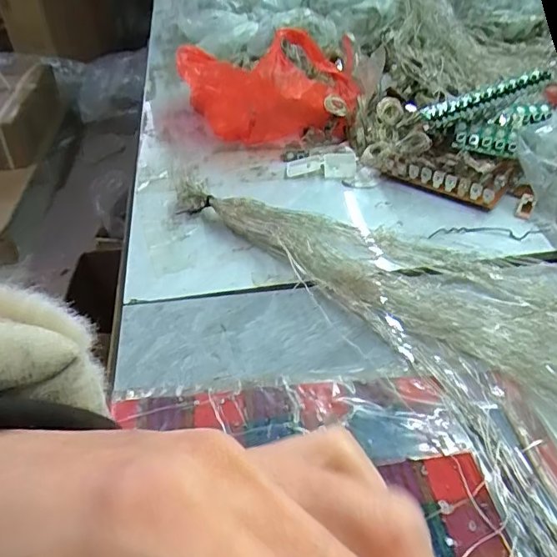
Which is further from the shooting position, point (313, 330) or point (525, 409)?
point (313, 330)

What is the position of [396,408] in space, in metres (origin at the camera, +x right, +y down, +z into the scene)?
(0.056, 0.062, 0.242)

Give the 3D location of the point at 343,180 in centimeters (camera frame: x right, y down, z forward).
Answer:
(5.0, -7.5, 39.1)

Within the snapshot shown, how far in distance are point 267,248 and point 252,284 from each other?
0.028 meters

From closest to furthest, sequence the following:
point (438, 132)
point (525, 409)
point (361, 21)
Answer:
1. point (525, 409)
2. point (438, 132)
3. point (361, 21)

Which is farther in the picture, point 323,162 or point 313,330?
point 323,162

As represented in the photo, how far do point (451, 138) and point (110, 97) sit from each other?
6.776 feet

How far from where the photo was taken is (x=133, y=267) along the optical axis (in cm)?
32.4

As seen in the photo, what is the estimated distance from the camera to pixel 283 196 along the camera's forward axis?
390 mm

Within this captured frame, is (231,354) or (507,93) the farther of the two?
(507,93)

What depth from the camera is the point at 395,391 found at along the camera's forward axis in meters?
0.250

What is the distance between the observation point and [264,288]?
12.13 inches

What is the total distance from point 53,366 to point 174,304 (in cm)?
14.4

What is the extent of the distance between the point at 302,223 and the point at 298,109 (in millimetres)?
138

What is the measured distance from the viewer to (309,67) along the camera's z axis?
41.9cm

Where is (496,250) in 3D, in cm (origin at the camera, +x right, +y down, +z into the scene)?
(13.9, -1.8, 32.3)

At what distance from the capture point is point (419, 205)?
1.194ft

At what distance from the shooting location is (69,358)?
0.159 m

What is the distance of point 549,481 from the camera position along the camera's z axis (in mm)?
211

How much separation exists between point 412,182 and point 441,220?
0.158ft

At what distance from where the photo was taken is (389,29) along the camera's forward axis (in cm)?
44.6

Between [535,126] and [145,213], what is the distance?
0.283 metres

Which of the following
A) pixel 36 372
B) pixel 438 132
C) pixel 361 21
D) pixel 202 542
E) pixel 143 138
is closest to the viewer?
pixel 202 542
